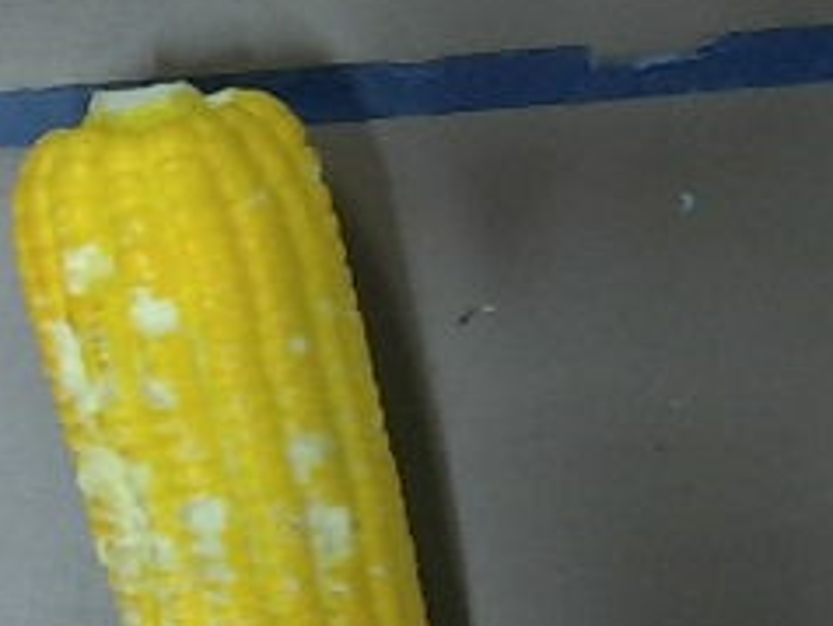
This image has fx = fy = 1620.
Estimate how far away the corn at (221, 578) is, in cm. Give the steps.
Physical size ≈ 4.7 cm
Opposite edges: (117, 603), (410, 534)
Apparent size = √((410 − 117)² + (603 − 534)²) = 301 px
Distance from the camera = focal length × physical size / apparent size = 1620 × 4.7 / 301 = 25.3 cm
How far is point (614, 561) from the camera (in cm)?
29.8
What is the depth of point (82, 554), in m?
0.296
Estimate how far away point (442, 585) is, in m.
0.298
